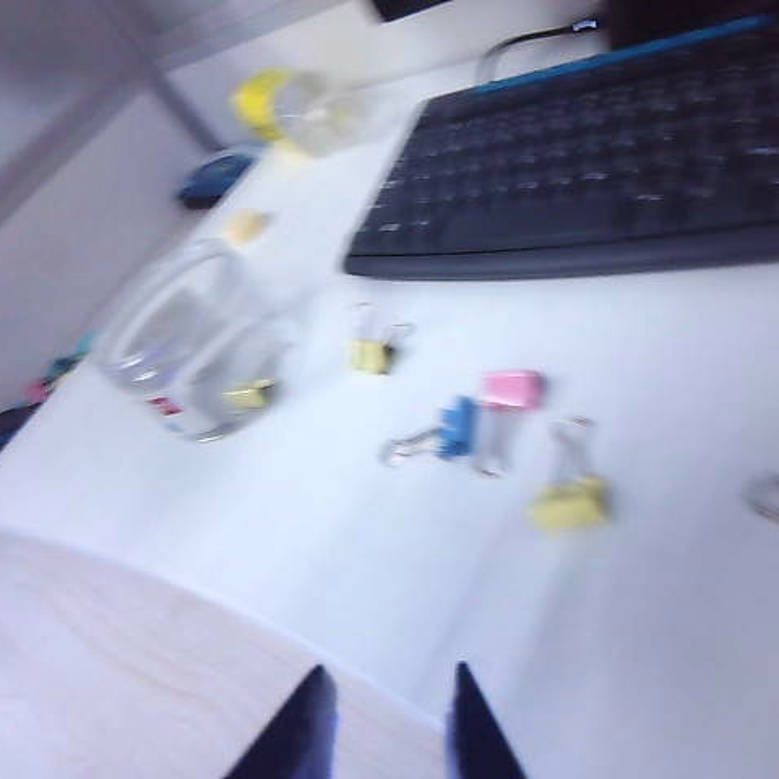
the yellow clip located at (252,396) or the pink clip located at (508,388) nearest fingertips = pink clip
